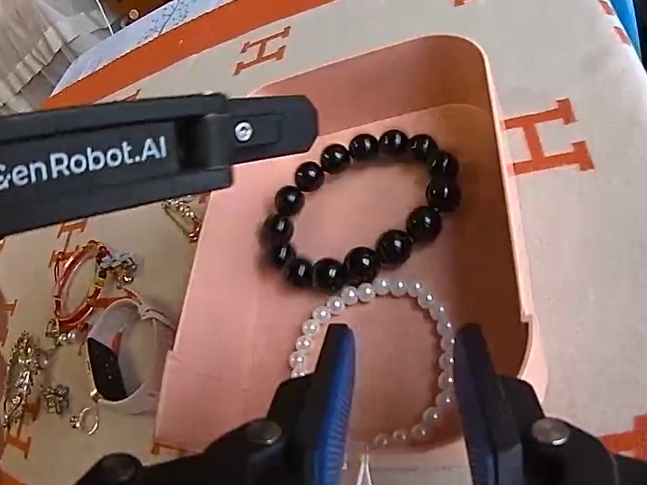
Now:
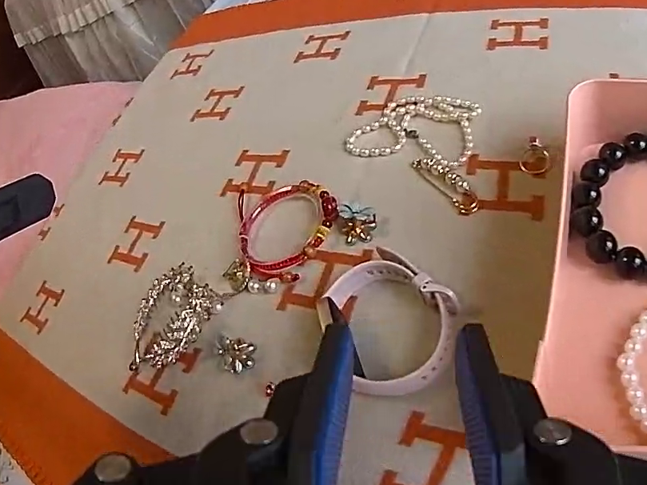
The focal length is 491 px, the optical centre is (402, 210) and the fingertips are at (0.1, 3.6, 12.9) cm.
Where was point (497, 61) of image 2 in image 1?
[240, 84]
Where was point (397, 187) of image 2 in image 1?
[151, 229]
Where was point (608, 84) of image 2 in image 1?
[277, 86]
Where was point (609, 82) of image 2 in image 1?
[277, 83]
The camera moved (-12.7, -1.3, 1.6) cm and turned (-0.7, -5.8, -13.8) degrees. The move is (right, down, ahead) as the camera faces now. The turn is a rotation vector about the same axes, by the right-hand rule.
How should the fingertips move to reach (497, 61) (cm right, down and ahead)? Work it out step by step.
In image 1: (240, 84)
Lens distortion: too large to triangulate
Depth by eye ~ 33.0 cm
Right of the camera ~ 6.7 cm
Down from the camera ~ -10.5 cm
From the fingertips = (right, down, depth) - fingertips = (6.7, -10.5, 33.0) - (0.1, 3.6, 12.9) = (6.6, -14.1, 20.1) cm
Between the fingers? no
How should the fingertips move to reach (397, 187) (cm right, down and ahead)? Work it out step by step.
In image 1: (151, 229)
Lens distortion: too large to triangulate
Depth by eye ~ 28.3 cm
Right of the camera = (x - centre x) * depth / focal length = (397 - 402) * 28.3 / 491 = -0.3 cm
Down from the camera = (y - centre y) * depth / focal length = (187 - 210) * 28.3 / 491 = -1.3 cm
From the fingertips = (right, down, depth) - fingertips = (-0.3, -1.3, 28.3) - (0.1, 3.6, 12.9) = (-0.4, -4.9, 15.4) cm
Between the fingers? no
